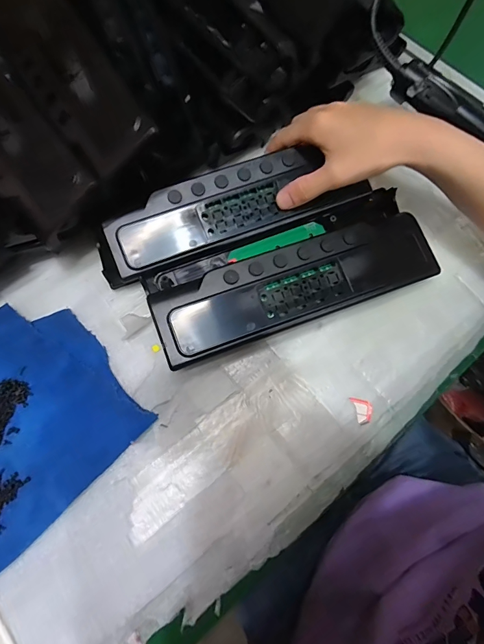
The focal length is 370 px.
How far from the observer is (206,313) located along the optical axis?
29.1 centimetres

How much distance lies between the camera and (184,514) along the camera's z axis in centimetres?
27.4

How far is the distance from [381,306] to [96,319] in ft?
0.832

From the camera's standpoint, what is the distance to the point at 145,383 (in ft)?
1.013

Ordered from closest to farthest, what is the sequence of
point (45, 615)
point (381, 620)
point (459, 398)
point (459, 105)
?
1. point (45, 615)
2. point (381, 620)
3. point (459, 105)
4. point (459, 398)

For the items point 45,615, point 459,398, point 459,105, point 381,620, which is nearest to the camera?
point 45,615

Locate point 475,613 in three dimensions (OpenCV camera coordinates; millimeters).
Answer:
(153, 191, 242)

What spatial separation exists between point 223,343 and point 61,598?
0.211 metres

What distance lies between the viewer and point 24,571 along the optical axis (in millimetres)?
263

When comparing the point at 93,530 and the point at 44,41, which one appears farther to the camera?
the point at 44,41

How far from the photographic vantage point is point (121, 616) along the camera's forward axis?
25.1 cm

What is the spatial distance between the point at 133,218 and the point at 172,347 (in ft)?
0.401

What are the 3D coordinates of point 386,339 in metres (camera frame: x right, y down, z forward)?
(0.127, 0.015, 0.326)

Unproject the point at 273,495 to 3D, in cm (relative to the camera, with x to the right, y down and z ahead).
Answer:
(2.4, 13.3, 28.2)

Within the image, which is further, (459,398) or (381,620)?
(459,398)

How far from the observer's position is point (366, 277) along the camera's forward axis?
1.027ft

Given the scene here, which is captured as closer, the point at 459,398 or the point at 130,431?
the point at 130,431

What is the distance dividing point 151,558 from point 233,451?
0.093 metres

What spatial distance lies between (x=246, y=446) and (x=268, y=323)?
0.099m

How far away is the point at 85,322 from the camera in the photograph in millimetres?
322

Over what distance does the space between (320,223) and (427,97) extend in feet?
0.523

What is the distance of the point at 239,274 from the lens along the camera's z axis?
299 millimetres

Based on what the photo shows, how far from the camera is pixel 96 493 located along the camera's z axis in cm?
27.8
